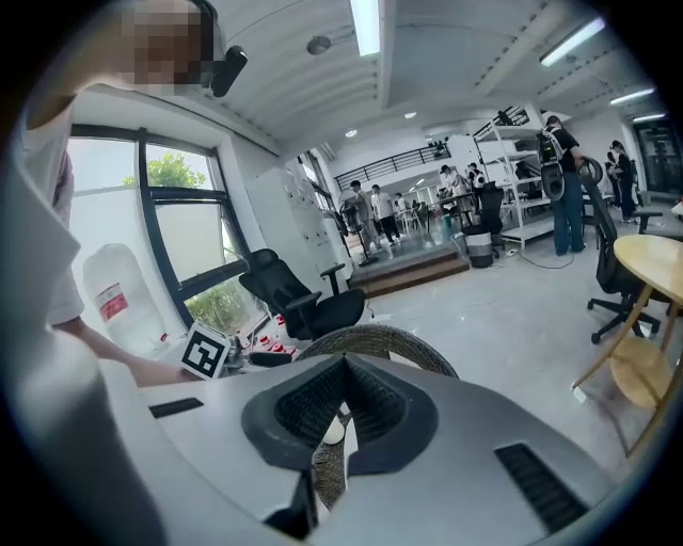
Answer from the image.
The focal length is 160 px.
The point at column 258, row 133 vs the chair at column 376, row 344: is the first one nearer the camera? No
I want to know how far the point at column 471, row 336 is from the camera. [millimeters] 996 millimeters
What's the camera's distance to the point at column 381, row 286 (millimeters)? 2308 millimeters
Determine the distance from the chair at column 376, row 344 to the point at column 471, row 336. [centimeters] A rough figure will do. 103 centimeters
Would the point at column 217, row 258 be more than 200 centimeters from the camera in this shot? No
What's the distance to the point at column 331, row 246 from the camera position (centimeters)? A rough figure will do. 230 centimeters
